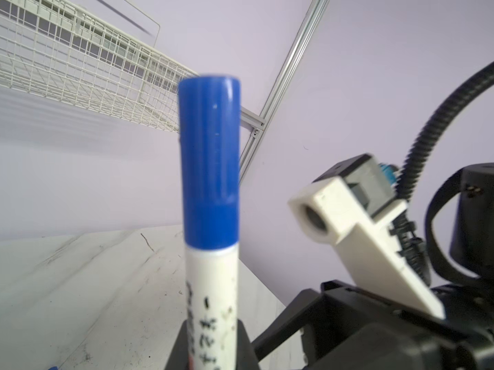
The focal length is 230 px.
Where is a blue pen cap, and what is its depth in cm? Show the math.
Position in the image: (209, 96)
Opposite edges: (181, 164), (238, 161)
Span in the image = sqrt((238 - 181)**2 + (164 - 161)**2) = 57 px
True span ~ 1.2 cm
Depth = focal length * true span / span in the image = 230 * 1.2 / 57 = 4.8 cm
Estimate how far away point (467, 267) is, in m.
0.14
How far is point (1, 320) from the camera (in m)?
0.33
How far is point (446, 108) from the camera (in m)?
0.11
